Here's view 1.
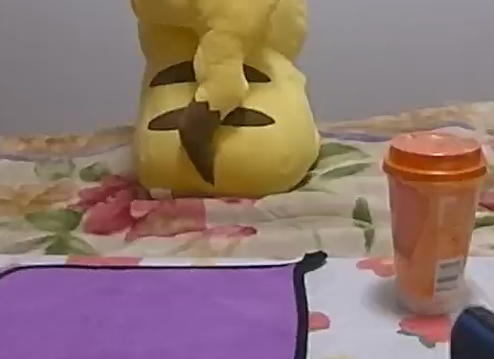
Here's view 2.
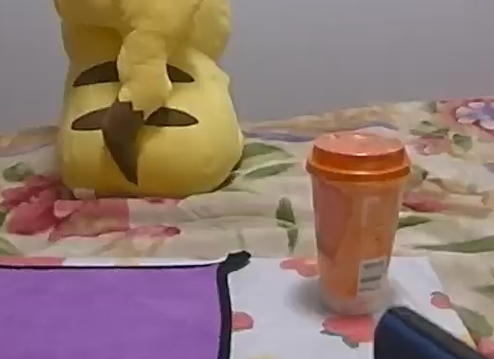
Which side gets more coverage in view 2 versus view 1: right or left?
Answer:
right
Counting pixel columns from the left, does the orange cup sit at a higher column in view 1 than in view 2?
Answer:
yes
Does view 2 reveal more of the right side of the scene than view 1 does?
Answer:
yes
